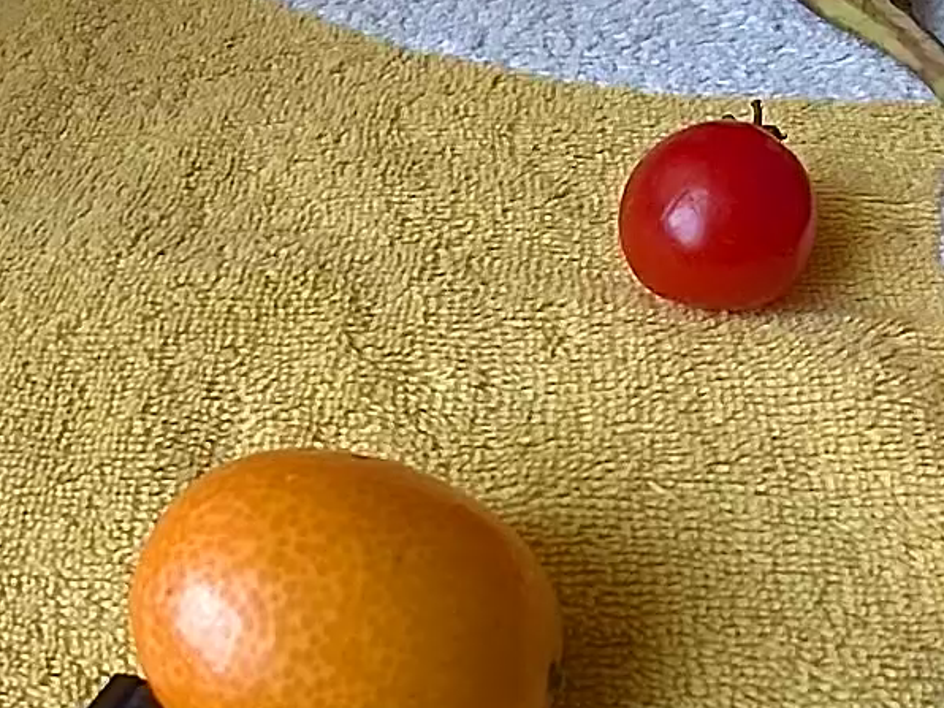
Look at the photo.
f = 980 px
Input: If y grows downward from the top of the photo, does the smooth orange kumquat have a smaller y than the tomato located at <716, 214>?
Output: No.
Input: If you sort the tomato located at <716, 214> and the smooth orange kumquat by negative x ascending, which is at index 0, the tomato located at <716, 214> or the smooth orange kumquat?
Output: The tomato.
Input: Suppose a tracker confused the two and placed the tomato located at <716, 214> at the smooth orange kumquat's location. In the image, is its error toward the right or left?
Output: Left.
